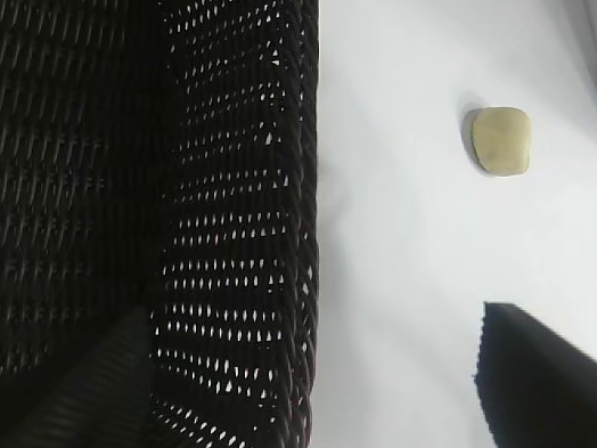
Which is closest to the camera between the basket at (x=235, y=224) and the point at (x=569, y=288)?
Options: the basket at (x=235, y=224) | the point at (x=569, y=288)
the basket at (x=235, y=224)

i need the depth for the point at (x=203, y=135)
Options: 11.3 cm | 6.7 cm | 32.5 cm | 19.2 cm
32.5 cm

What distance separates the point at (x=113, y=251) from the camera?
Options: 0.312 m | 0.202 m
0.312 m

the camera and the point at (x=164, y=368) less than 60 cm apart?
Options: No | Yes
Yes

